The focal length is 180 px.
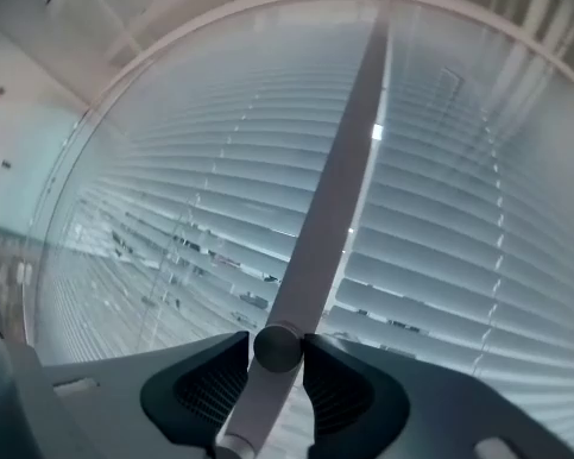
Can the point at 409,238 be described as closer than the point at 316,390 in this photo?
No

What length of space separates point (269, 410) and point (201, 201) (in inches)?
8.88

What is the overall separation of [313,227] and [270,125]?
0.174m

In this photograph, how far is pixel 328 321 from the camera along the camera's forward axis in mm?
133

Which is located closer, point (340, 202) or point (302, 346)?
point (302, 346)

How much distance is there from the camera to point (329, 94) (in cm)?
21.8

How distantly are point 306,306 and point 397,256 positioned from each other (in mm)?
90

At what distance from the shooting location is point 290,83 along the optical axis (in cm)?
24.9

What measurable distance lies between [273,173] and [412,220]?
0.482ft

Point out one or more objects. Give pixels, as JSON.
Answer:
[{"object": "thin tilt wand", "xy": [252, 407]}]

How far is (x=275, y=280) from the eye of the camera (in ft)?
0.517

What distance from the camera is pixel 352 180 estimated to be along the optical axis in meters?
0.128

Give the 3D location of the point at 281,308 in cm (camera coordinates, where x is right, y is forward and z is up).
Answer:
(-0.4, 11.3, -5.3)

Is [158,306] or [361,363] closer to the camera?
[361,363]

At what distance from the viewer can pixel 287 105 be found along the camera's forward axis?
230 millimetres

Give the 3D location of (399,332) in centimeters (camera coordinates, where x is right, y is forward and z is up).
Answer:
(9.3, 11.8, -8.1)

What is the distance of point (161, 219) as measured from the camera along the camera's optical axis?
0.753 ft

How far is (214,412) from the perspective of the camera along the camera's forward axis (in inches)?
2.12
